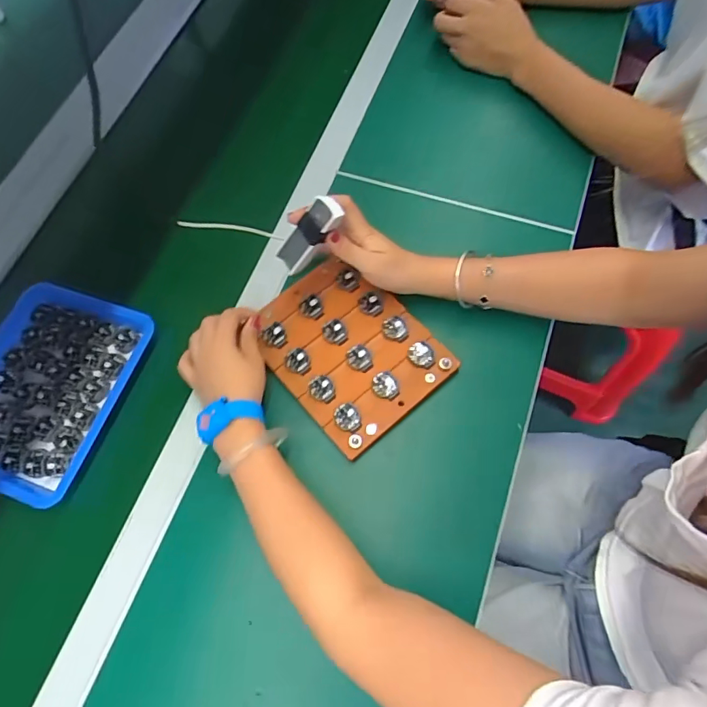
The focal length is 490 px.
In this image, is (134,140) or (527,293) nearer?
(527,293)

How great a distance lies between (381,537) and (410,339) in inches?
7.88

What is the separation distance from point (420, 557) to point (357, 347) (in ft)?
0.706

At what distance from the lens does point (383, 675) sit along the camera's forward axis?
273 millimetres

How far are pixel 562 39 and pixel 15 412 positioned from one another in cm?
86.2

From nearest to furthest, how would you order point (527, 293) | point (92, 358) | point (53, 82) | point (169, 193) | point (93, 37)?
point (527, 293) < point (92, 358) < point (53, 82) < point (93, 37) < point (169, 193)

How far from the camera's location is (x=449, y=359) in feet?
1.609

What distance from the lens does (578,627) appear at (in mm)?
502

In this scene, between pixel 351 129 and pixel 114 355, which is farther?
pixel 351 129

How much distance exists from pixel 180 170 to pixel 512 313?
147.7 cm

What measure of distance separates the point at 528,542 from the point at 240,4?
51.15 inches

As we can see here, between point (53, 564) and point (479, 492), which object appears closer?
point (479, 492)

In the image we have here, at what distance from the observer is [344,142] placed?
3.576ft

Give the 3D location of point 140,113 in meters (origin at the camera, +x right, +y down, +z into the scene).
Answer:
(-0.594, -0.669, 1.358)

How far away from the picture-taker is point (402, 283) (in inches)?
19.32

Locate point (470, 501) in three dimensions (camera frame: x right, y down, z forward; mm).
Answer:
(118, 149, 491)

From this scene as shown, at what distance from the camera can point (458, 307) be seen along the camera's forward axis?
508mm

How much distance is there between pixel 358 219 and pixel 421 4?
1.512ft

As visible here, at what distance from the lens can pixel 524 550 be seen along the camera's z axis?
0.581 meters

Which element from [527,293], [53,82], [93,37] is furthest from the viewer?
[93,37]

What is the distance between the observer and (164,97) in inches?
52.85

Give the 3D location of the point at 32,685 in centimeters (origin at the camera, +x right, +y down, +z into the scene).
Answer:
(-40.3, 41.8, 61.4)

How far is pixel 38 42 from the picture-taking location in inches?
33.99
